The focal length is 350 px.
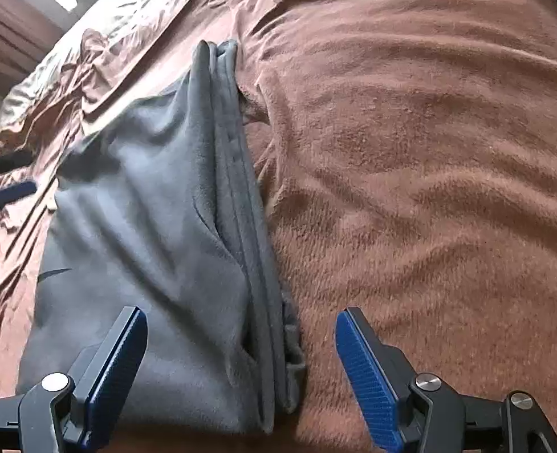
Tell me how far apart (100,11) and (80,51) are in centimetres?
30.0

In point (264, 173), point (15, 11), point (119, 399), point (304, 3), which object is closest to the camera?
point (119, 399)

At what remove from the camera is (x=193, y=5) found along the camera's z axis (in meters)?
0.514

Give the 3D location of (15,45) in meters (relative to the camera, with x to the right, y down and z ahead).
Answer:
(-1.283, -0.913, 1.270)

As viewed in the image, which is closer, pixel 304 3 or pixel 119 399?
pixel 119 399

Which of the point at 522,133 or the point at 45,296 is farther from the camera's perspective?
the point at 45,296

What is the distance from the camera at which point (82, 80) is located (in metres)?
0.644

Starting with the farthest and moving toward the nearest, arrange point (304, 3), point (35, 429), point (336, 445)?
point (304, 3) → point (336, 445) → point (35, 429)

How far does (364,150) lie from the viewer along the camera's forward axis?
19.2 centimetres

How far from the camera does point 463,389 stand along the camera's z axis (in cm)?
11.3

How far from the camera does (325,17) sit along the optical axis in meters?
0.286

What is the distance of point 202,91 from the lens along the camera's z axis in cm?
27.5

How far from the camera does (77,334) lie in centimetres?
22.4

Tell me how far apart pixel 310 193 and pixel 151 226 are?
11.0cm

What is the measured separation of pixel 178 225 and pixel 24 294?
12.77 inches

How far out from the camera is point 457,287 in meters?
0.134

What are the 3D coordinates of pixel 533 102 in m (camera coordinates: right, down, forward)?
(0.133, -0.062, 0.143)

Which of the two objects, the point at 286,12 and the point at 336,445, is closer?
the point at 336,445

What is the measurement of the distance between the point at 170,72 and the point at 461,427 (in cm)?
49.8

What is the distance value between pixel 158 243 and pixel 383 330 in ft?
0.488

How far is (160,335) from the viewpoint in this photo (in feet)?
0.617

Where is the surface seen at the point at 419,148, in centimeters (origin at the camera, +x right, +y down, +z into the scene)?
(7.3, -4.0, 17.4)

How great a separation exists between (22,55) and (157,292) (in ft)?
6.134
